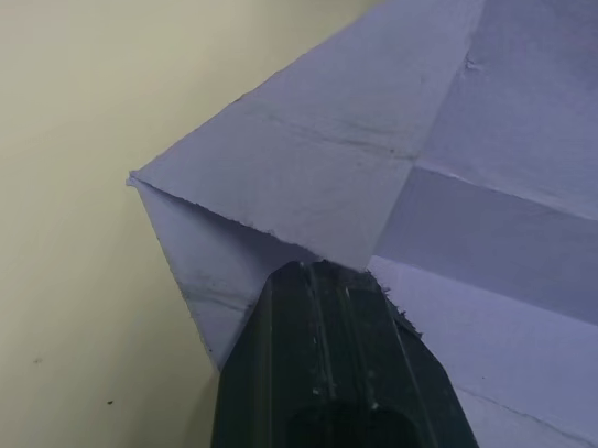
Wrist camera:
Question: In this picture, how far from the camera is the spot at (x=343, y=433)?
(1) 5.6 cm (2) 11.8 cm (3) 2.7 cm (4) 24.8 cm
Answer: 1

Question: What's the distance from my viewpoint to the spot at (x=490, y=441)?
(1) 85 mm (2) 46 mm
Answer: 1

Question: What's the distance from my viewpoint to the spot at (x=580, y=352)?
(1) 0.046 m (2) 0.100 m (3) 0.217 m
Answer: 2

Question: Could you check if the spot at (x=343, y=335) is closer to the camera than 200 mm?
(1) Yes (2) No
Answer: 1

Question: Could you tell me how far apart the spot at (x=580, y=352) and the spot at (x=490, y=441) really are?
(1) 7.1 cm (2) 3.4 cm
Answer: 2

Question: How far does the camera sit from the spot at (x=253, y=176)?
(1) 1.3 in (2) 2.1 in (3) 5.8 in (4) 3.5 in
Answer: 4

